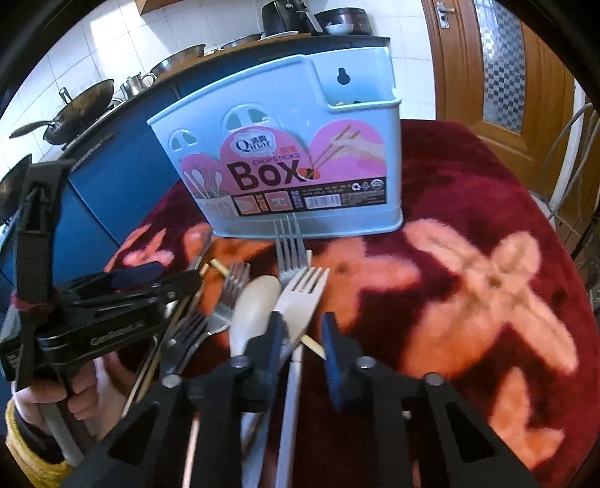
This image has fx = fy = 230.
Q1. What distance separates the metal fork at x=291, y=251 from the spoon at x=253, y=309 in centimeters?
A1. 5 cm

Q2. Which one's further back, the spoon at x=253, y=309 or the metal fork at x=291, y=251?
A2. the metal fork

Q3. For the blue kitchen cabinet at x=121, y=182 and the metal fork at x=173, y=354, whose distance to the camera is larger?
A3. the blue kitchen cabinet

